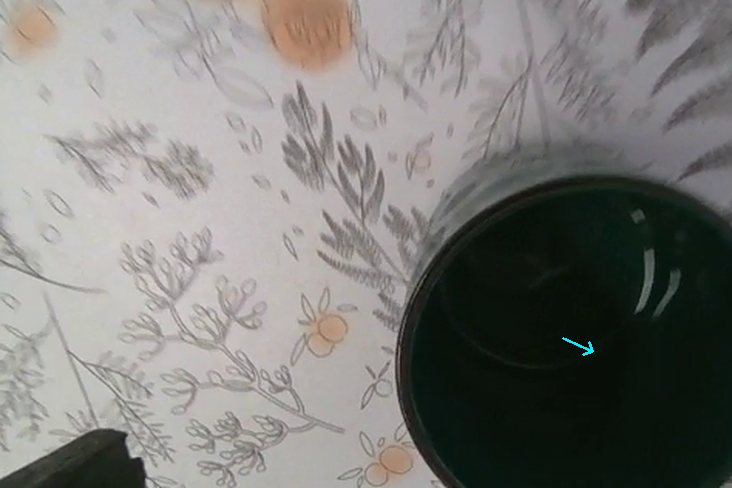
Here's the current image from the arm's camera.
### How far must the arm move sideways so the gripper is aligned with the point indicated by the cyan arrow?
Right: 4.7 centimeters

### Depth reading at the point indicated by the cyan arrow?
About 23.2 centimeters

